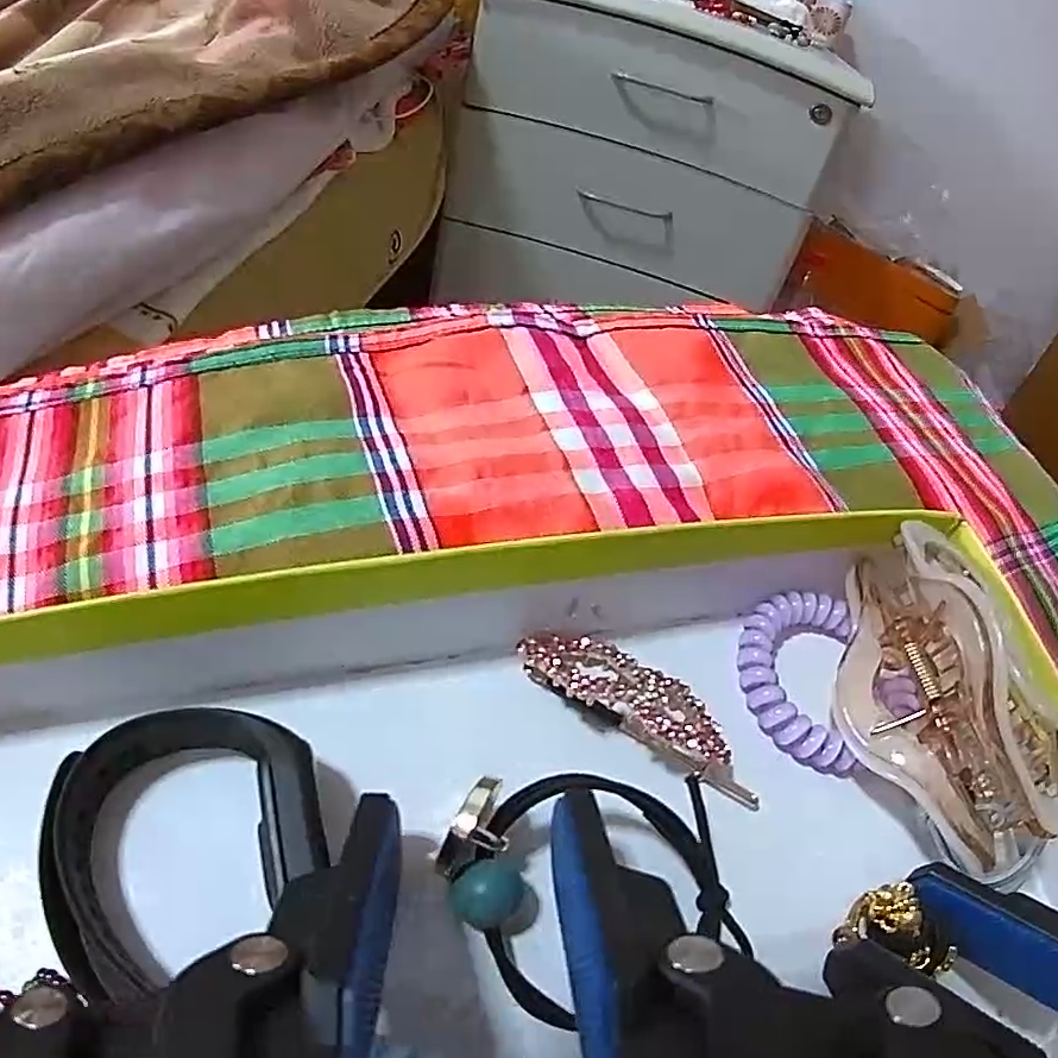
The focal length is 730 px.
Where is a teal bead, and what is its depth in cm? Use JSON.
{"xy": [486, 894], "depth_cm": 12.2}
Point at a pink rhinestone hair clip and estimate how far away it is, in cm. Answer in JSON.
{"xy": [627, 701], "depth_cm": 15.5}
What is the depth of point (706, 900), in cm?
13.4
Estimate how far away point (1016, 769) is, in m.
0.12
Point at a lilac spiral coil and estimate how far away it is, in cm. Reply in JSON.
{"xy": [769, 696], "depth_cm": 16.1}
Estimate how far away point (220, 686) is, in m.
0.14
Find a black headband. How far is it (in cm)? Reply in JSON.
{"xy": [151, 797], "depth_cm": 13.1}
